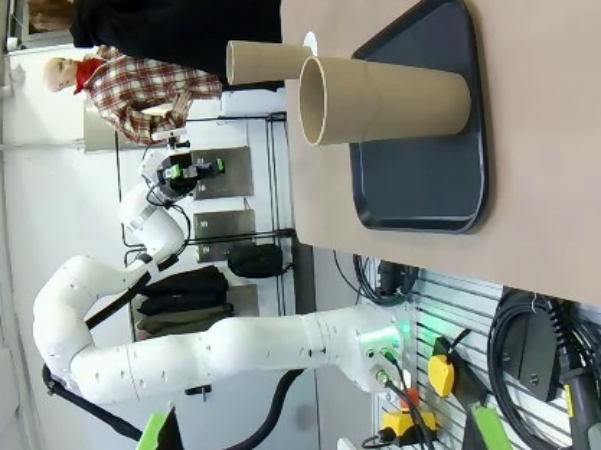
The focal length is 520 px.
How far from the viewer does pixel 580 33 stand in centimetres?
34.6

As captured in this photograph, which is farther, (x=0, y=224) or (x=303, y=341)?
(x=0, y=224)

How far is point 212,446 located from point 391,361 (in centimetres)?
348.1

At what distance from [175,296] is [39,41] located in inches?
104.47

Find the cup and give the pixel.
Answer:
[385, 100]

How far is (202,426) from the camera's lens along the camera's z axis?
3.938 meters

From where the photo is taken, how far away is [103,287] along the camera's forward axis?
3.473 ft

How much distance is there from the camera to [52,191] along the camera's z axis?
4118 millimetres

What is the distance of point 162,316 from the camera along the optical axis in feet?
12.784

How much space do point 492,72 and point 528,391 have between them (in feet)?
1.428

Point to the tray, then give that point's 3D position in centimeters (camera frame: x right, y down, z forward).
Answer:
(431, 152), at (15.1, -8.6, 58.8)

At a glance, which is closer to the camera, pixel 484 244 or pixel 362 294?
pixel 484 244

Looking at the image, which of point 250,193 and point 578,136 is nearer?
point 578,136

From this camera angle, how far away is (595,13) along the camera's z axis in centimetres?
32.6

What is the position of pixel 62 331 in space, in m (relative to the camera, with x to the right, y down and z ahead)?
(-0.446, 0.190, 0.893)

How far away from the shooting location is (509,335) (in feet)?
2.174

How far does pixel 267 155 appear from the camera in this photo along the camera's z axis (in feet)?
15.095

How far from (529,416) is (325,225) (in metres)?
0.515

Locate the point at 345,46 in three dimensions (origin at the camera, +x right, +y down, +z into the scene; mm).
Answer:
(71, -292, 819)
